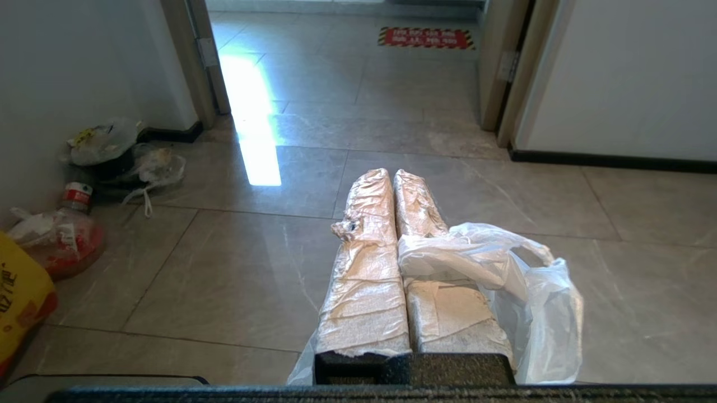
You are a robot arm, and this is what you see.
What is the distance between the camera and pixel (269, 243)? In inches, please.
Answer: Around 39.9 in.
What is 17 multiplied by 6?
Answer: 17 multiplied by 6 is 102.
Is the camera closer to pixel (138, 23) than to the tiled floor near (224, 268)? Return a boolean.
Answer: False
Could you figure out which of pixel (531, 40) and pixel (488, 39) is farther away?
Answer: Pixel (488, 39).
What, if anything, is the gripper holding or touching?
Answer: A translucent white bag is draped over and around the right finger of the gripper.
From this vantage point, how far off is pixel (639, 83)? In inches, please.
Answer: Around 43.1 in.
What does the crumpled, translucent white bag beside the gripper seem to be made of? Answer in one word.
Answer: Plastic
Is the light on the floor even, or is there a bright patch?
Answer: There is a bright patch of glare on the floor near the doorway.
